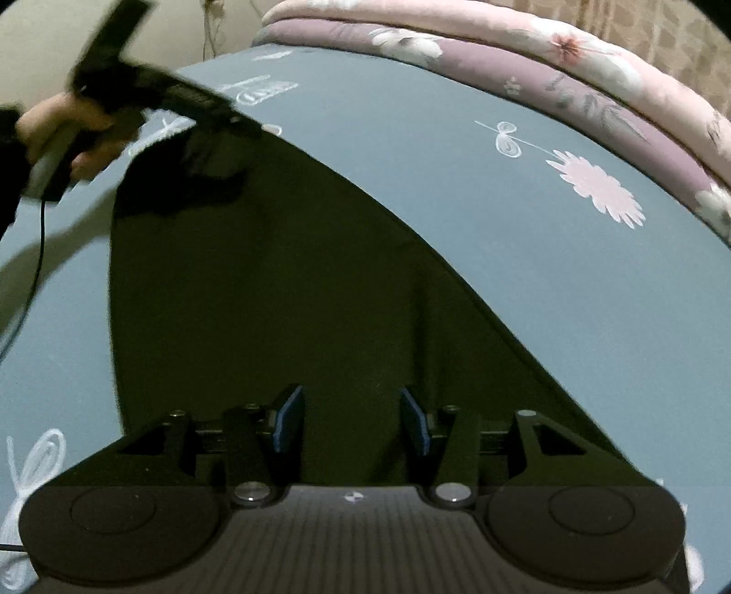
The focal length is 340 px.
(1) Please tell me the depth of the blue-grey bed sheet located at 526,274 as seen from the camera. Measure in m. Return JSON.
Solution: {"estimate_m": 0.222}
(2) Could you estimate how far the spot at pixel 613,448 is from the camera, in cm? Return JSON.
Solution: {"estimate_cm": 14.7}
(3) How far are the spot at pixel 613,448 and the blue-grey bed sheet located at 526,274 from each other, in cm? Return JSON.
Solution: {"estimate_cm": 13.4}
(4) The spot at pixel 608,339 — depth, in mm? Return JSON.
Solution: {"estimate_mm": 191}
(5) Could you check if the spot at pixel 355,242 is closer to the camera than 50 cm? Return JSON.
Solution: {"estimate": true}
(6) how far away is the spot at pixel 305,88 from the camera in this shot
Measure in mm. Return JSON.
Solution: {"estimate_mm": 445}
